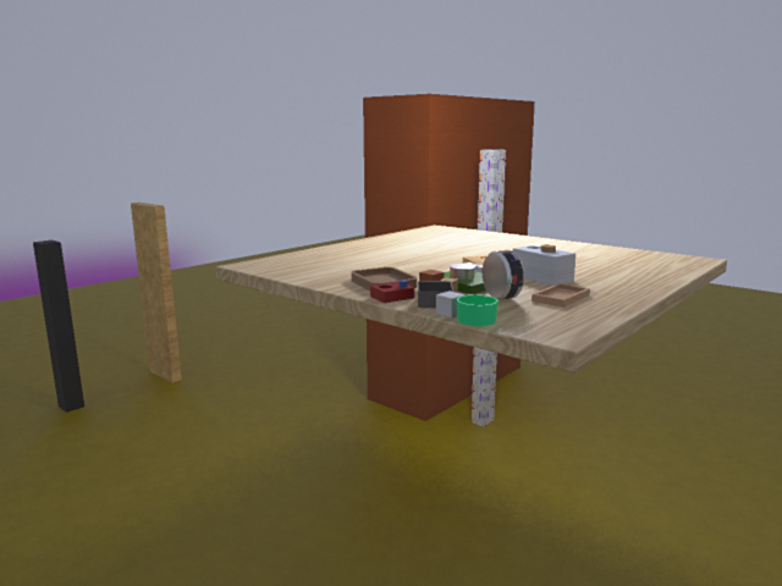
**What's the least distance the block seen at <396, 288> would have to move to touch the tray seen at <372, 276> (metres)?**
About 0.012 m

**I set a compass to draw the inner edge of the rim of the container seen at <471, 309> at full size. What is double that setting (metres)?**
About 0.058 m

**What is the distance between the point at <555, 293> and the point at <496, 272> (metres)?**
About 0.122 m

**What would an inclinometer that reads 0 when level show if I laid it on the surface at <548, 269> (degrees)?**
About 89 degrees

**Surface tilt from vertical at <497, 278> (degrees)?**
About 0 degrees

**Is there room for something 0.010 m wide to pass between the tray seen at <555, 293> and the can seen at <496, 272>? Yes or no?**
Yes

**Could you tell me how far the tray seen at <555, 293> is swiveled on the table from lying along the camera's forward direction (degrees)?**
About 42 degrees

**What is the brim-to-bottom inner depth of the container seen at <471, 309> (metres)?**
About 0.028 m

